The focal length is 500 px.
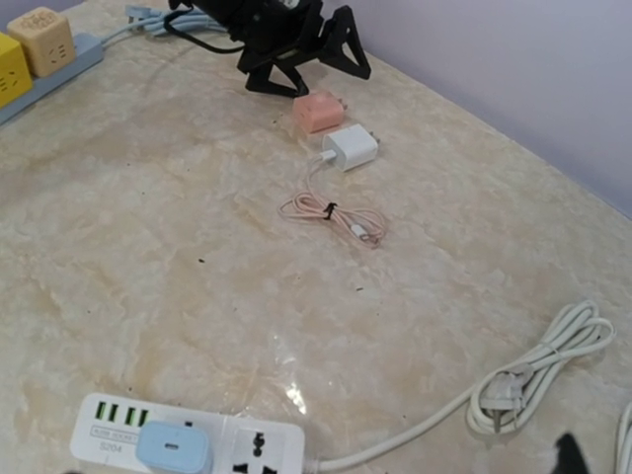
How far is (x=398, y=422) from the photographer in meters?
0.375

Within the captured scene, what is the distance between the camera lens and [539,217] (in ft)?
1.722

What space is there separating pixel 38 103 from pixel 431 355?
52.0 cm

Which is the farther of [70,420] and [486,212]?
[486,212]

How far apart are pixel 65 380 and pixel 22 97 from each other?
13.74 inches

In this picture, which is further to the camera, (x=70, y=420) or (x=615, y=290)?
(x=615, y=290)

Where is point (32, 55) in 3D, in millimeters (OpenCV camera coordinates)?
(-317, -206, 510)

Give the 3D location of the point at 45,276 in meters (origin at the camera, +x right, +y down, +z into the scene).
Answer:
(-0.235, 0.035, 0.415)

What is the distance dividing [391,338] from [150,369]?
0.199 meters

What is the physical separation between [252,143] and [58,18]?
10.73 inches

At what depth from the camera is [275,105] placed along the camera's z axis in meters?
0.585

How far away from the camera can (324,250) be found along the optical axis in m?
0.466

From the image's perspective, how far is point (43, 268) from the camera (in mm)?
419

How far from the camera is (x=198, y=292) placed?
1.392 ft

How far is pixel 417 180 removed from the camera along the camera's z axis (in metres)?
0.536

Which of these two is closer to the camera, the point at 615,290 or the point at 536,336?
the point at 536,336

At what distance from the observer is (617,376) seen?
16.35 inches

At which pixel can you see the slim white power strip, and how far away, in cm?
(108, 429), 31.7 cm
